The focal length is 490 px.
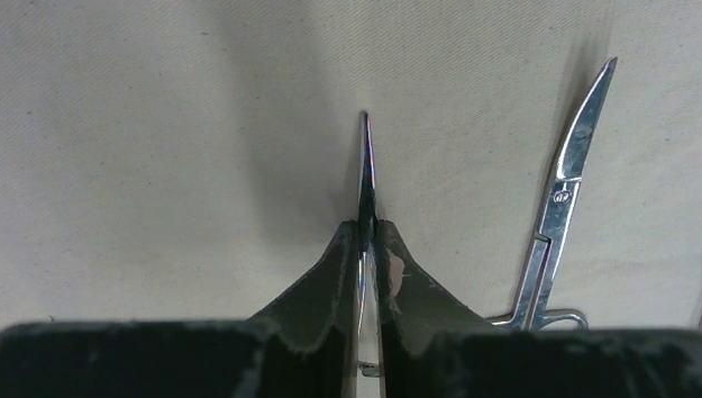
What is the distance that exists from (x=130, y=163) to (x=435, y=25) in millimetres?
87

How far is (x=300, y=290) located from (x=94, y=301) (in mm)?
102

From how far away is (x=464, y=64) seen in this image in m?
0.121

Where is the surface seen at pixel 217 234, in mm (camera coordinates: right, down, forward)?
(-40, 11, 149)

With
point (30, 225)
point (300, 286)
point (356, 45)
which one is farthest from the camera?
point (30, 225)

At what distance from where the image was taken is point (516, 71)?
0.123 meters

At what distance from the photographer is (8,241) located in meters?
0.144

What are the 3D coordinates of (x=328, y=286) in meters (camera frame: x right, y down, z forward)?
(-0.004, 0.017, 0.095)

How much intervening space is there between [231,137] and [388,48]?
1.85 inches

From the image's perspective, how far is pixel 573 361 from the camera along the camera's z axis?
32 mm

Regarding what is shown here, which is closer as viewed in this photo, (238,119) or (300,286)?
(300,286)

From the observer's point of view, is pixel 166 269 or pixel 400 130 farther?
pixel 166 269

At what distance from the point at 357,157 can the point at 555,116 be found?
5.7cm

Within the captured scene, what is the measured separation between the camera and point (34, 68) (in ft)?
0.371

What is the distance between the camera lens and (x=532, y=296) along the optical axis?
7.16 inches

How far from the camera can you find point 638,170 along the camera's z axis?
0.484 ft

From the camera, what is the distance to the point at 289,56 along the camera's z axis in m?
0.116

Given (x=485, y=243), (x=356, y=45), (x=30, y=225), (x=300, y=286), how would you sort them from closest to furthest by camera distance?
(x=300, y=286) < (x=356, y=45) < (x=30, y=225) < (x=485, y=243)

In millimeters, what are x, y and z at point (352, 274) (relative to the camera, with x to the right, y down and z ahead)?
(0, 16, 107)

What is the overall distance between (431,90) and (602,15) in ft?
0.151

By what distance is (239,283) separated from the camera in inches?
6.44

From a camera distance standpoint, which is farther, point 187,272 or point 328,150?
point 187,272

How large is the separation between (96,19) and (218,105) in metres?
0.032
